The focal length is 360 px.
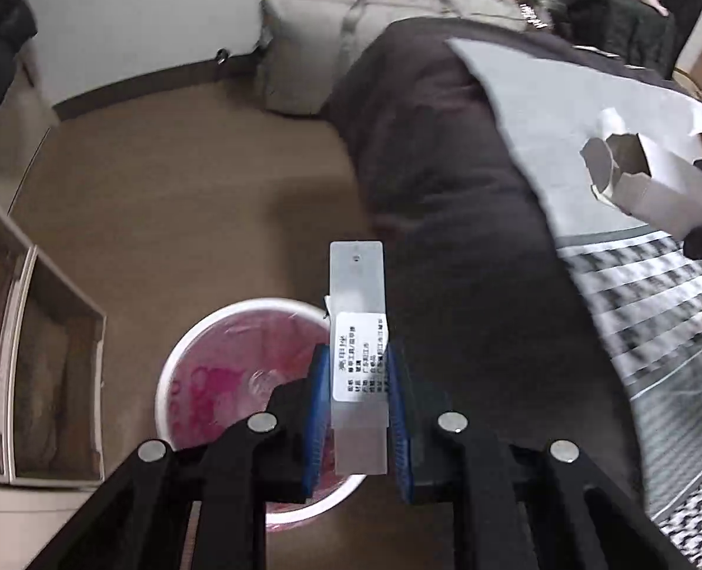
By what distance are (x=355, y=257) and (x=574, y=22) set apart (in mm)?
1365

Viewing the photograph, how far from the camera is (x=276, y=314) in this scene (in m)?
0.428

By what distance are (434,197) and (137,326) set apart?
26.52 inches

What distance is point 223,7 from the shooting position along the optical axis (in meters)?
0.825

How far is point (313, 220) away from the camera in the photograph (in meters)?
0.823

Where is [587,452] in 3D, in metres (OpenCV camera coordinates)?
(0.157, 0.115, 0.186)

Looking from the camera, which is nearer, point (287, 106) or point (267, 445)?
point (267, 445)

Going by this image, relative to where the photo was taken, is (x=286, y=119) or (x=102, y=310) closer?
(x=102, y=310)

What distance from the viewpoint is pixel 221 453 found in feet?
0.226

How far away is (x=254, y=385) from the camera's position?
1.879ft

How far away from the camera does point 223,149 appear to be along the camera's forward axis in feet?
3.005

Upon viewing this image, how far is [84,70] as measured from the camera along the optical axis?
2.777 ft

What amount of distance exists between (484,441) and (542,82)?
41.3 cm

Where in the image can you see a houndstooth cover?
[679, 297]

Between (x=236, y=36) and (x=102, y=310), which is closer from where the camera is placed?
(x=102, y=310)

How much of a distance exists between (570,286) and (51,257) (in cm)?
110.1

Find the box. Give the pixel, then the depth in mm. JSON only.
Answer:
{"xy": [655, 186], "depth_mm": 96}

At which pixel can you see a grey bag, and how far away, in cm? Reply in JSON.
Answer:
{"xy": [320, 44], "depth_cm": 70.2}

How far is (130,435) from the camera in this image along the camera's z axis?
578 millimetres

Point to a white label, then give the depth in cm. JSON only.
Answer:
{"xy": [358, 345], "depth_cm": 11.8}

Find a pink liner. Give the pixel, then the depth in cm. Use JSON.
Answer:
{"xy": [227, 374], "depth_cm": 50.8}

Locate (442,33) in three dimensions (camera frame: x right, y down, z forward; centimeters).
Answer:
(10.3, -28.8, 33.2)

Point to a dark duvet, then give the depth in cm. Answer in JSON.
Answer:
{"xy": [443, 156], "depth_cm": 30.2}
